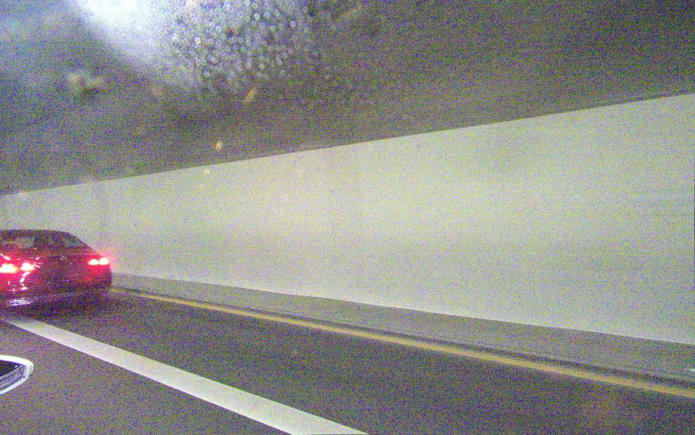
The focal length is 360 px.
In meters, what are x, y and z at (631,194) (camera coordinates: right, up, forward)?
(3.85, 0.39, 4.84)

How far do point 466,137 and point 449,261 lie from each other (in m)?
2.00

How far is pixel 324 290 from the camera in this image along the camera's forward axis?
23.9ft

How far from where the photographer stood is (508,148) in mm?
5518

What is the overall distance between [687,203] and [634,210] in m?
0.53

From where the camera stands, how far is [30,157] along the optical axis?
14.0m

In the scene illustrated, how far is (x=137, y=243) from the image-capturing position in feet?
37.5

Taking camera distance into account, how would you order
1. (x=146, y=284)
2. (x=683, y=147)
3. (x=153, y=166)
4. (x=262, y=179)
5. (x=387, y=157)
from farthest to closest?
1. (x=153, y=166)
2. (x=146, y=284)
3. (x=262, y=179)
4. (x=387, y=157)
5. (x=683, y=147)

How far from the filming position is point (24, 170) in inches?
591

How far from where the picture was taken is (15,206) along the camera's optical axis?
56.4 feet

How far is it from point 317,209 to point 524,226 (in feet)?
13.2

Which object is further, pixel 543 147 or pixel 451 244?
pixel 451 244

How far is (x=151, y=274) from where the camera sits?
10.6 meters

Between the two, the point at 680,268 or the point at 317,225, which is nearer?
the point at 680,268

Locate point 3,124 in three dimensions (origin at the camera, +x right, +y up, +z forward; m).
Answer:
(-12.79, 3.56, 13.20)

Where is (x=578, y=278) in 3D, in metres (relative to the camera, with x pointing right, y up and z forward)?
(3.30, -0.74, 5.07)

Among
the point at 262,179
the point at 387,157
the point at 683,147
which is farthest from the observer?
the point at 262,179

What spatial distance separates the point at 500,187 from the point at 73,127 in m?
12.8

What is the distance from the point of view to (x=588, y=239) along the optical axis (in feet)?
16.7

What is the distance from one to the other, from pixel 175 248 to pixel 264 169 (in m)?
4.14

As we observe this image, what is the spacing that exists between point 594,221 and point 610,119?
1339 millimetres

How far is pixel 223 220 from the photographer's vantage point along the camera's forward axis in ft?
30.4

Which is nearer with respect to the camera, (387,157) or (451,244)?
(451,244)
